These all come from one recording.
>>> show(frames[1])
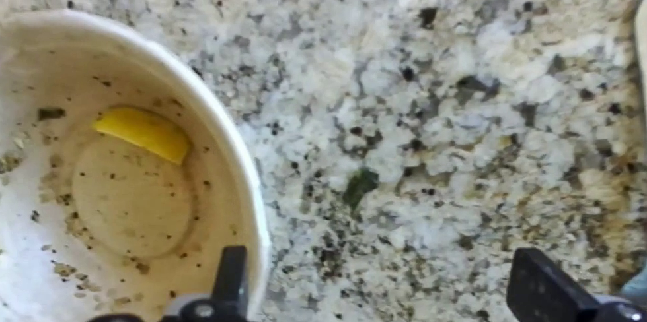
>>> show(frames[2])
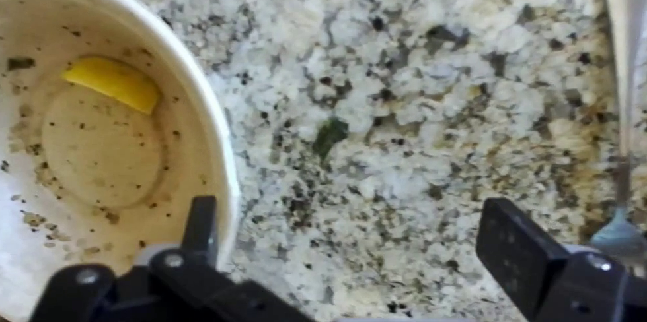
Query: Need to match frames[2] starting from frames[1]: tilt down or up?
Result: down
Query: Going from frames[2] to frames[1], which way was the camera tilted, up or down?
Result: up
